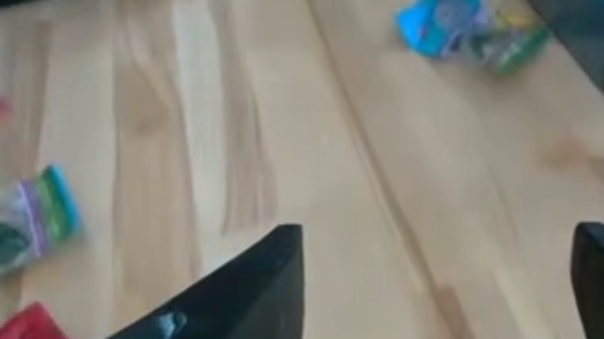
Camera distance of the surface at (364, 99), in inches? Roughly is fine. about 15 inches
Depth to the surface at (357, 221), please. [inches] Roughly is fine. about 13 inches
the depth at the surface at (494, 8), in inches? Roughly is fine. about 17 inches
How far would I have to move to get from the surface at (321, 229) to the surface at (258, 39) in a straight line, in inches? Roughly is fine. about 7 inches
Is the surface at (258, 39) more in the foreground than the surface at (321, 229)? no
